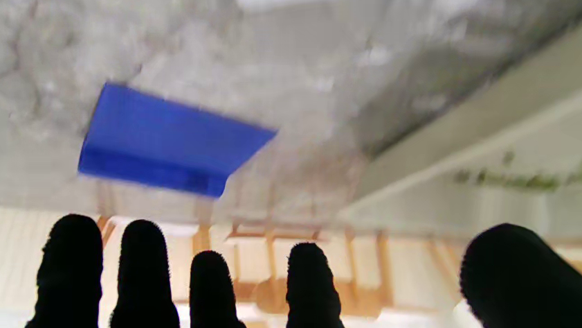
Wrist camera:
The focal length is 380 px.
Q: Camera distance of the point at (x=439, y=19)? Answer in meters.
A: Around 0.164 m.
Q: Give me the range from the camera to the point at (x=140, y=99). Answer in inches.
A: Roughly 8.2 in.
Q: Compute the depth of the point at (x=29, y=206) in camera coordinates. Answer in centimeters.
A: Its depth is about 43.6 cm.
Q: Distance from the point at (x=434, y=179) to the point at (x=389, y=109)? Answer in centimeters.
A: About 12.2 cm, straight-line.
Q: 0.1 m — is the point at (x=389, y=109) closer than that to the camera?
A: Nope
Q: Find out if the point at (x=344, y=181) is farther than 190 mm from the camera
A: Yep
